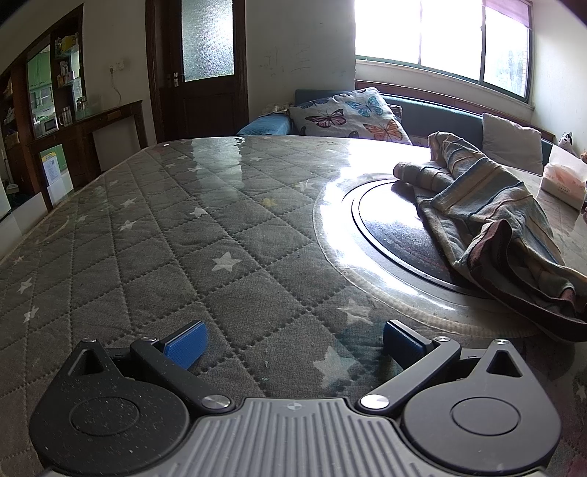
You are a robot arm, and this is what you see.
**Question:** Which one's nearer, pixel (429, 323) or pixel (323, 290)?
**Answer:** pixel (429, 323)

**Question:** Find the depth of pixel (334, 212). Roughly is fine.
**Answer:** around 32 cm

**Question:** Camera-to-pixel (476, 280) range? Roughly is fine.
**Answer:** around 21 cm

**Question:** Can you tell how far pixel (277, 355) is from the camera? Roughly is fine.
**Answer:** around 17 cm

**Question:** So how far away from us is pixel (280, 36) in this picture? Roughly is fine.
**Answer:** around 145 cm

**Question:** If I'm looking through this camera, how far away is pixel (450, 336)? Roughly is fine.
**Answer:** around 18 cm

